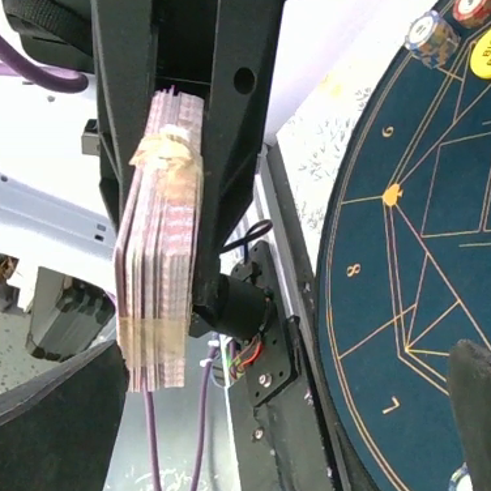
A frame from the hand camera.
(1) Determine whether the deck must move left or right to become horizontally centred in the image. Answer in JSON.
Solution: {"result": "right"}
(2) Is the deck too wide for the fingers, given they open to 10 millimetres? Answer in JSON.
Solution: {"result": true}
